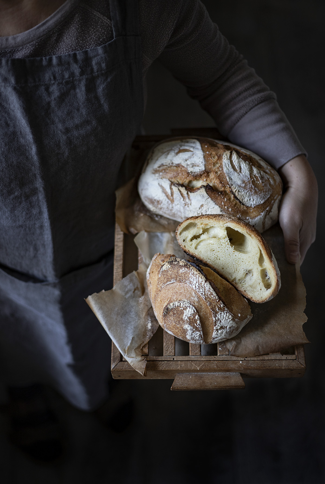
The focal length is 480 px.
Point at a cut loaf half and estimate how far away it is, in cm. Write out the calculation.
Location: (232, 253)
Endpoints: (185, 220), (279, 287)
Span in pixels = sqrt((279 - 185)**2 + (287 - 220)**2) = 115 px
Physical span ~ 17.8 cm
Distance = focal length * physical span / span in pixels = 480 * 17.8 / 115 = 74.3 cm
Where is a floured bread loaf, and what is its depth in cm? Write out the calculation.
Location: (210, 182)
Endpoints: (143, 170), (281, 193)
Span in pixels = sqrt((281 - 143)**2 + (193 - 170)**2) = 140 px
Physical span ~ 23.9 cm
Distance = focal length * physical span / span in pixels = 480 * 23.9 / 140 = 81.9 cm
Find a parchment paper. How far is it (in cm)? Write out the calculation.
Location: (251, 341)
Endpoints: (86, 300), (305, 306)
Span in pixels = sqrt((305 - 86)**2 + (306 - 300)**2) = 219 px
Physical span ~ 35.4 cm
Distance = focal length * physical span / span in pixels = 480 * 35.4 / 219 = 77.6 cm
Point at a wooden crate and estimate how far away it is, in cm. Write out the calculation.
Location: (192, 360)
Endpoints: (117, 226), (229, 387)
Span in pixels = sqrt((229 - 117)**2 + (387 - 226)**2) = 196 px
Physical span ~ 30.7 cm
Distance = focal length * physical span / span in pixels = 480 * 30.7 / 196 = 75.2 cm
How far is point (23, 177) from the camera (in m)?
0.754
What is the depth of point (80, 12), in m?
0.682
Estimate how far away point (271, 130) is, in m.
0.875
